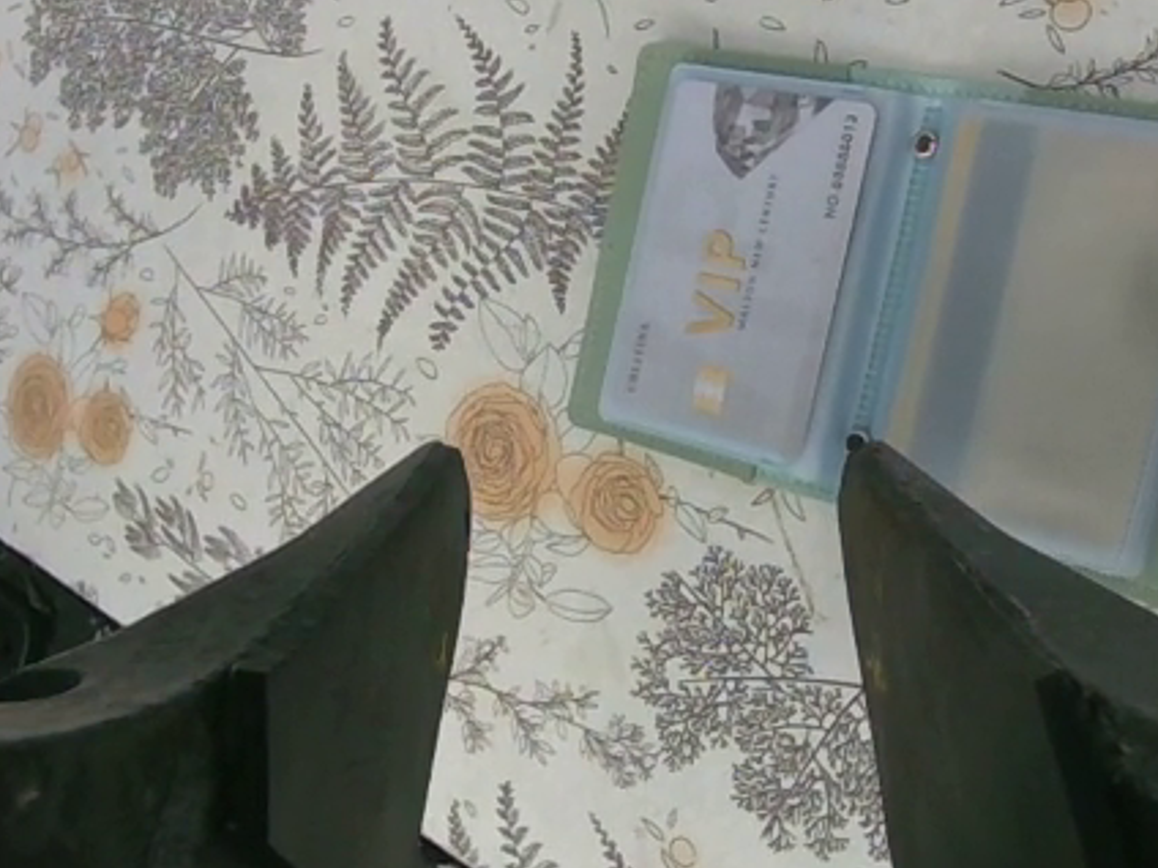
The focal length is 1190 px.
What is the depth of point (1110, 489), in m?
0.245
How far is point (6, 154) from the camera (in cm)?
46.0
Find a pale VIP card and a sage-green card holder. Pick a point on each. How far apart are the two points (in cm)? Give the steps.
Pale VIP card: at (755, 181), depth: about 29.0 cm
Sage-green card holder: at (940, 268), depth: about 26.9 cm
Difference across the image: about 4.6 cm
Depth difference = 29.0 - 26.9 = 2.1 cm
Distance = sqrt(difference across the image^2 + depth difference^2) = sqrt(4.6^2 + 2.1^2) = 5.1 cm
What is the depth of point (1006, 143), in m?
0.256
